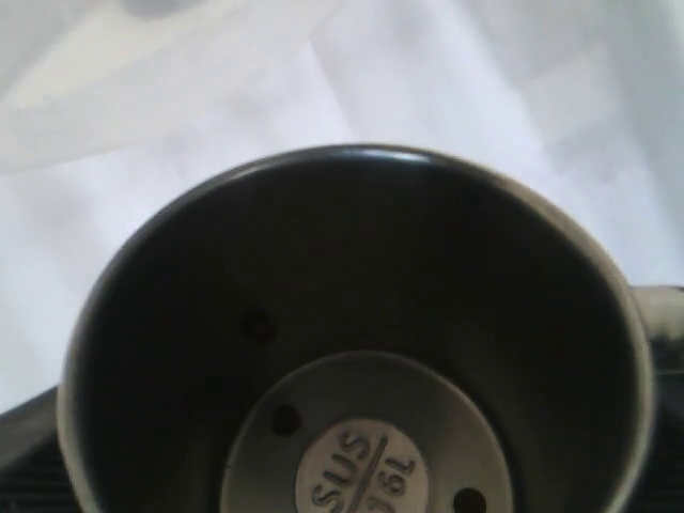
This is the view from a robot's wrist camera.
From the camera, how far is the spot at pixel [118, 292]? In inches, please. Tell me briefly.
Estimated at 3.5 inches.
distance from camera to the spot at pixel [422, 21]? In inches, please. Answer in a sentence.
It's about 23.9 inches away.
How far does the spot at pixel [625, 199] lie from the point of view of this shot? In inches, please. Answer in a sentence.
I'd say 24.9 inches.
Which is at less depth: the spot at pixel [606, 153] or the spot at pixel [91, 42]? Answer in a sentence.
The closer one is the spot at pixel [91, 42].
Estimate the camera's range to the spot at pixel [565, 42]. In inches, please. Tell me briefly.
24.3 inches or so.
Quick one: depth of the spot at pixel [453, 47]? In inches, please. Tell me briefly.
Roughly 24.0 inches.
Work out how far the spot at pixel [422, 21] is from the spot at pixel [565, 42]. In inches, please. Tell me briefly.
Roughly 6.7 inches.
